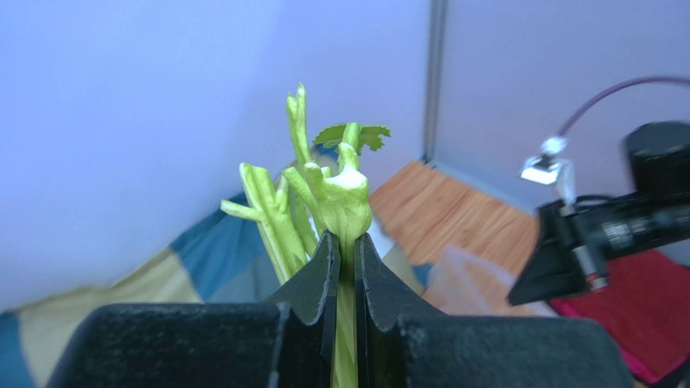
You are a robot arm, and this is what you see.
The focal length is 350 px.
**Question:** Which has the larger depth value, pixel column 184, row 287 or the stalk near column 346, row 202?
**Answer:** pixel column 184, row 287

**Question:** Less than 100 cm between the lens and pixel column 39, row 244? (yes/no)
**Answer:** yes

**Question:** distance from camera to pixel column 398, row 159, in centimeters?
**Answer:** about 98.6 cm

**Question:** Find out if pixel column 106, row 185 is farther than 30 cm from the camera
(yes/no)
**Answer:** yes

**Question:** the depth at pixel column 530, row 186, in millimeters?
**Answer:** about 883 mm

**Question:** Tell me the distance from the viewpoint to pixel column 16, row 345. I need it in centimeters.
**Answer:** about 42.0 cm

